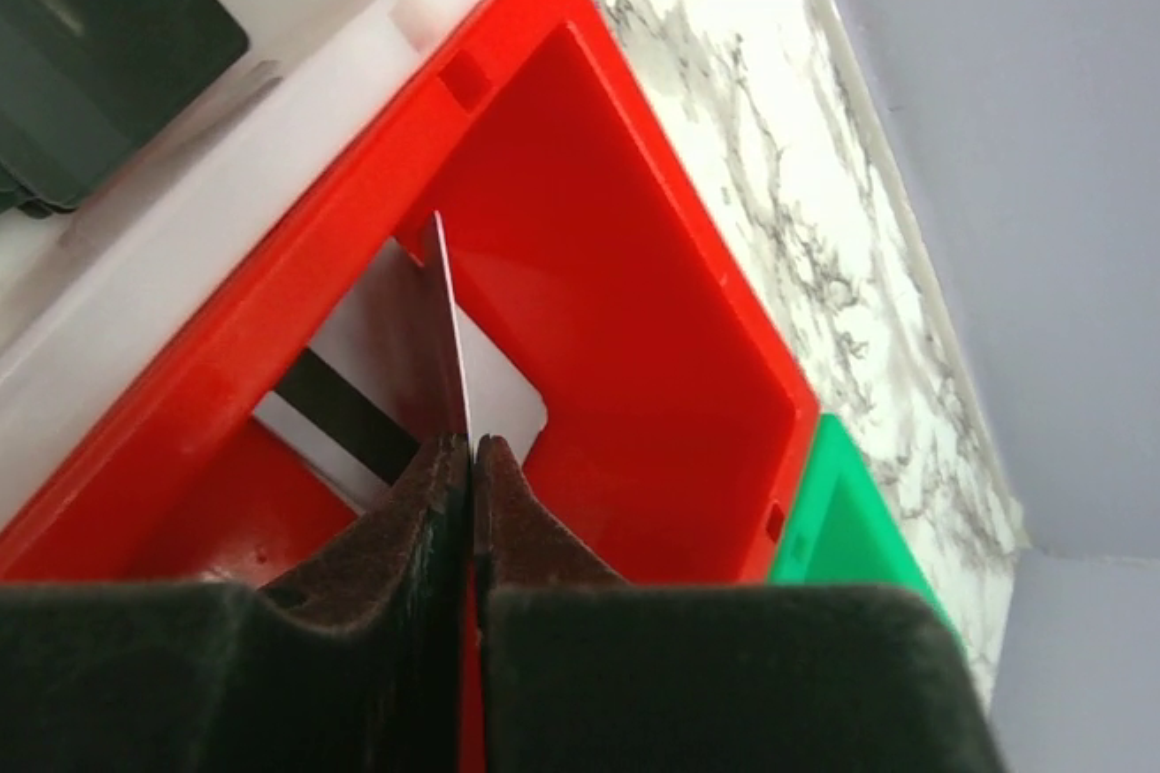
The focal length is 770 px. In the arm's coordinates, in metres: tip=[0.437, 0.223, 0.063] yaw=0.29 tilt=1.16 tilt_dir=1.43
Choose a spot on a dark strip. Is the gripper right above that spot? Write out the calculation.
Dark strip: at (315, 388)
Where the gripper would land: (368, 448)
Gap right in the picture ≈ -0.015 m
Gap up in the picture ≈ 0.014 m
Picture right, in the arm's axes = (cos(yaw), sin(yaw)) = (cos(0.29), sin(0.29)) = (0.958, 0.286)
Picture up, in the arm's axes = (-sin(yaw), cos(yaw)) = (-0.286, 0.958)
Move = gap right · picture right + gap up · picture up = -0.015 · (0.958, 0.286) + 0.014 · (-0.286, 0.958) = (-0.018, 0.009) m
Goal = tip + move = (0.437, 0.223) + (-0.018, 0.009) = (0.419, 0.232) m
Length of the move = √((-0.018)² + 0.009²) = 0.02012 m
Lined up (within 0.02 m)? 0.02012 ≥ 0.02, so no
